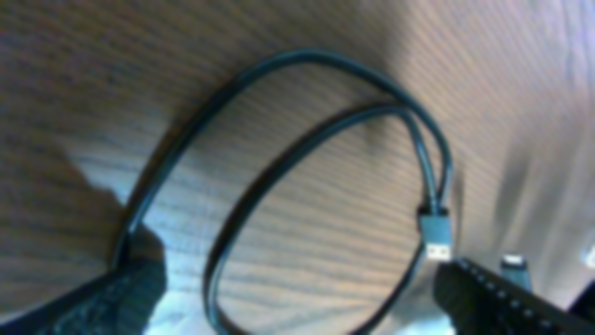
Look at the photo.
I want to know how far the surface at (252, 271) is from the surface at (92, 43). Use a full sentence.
The real-world distance between the surface at (252, 271) and the surface at (92, 43) is approximately 9 cm.
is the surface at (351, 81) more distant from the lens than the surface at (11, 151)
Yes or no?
Yes
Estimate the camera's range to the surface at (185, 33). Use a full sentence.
From the viewpoint of this photo, the surface at (185, 33) is 8 cm away.
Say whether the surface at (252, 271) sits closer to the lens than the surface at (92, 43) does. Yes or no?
No
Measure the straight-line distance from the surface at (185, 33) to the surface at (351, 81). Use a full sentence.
The surface at (185, 33) and the surface at (351, 81) are 6 cm apart.
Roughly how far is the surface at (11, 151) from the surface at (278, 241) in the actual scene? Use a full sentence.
The distance of the surface at (11, 151) from the surface at (278, 241) is about 8 cm.
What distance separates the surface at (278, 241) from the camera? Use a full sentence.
The surface at (278, 241) lies at roughly 12 cm from the camera.
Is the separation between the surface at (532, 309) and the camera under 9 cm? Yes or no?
Yes
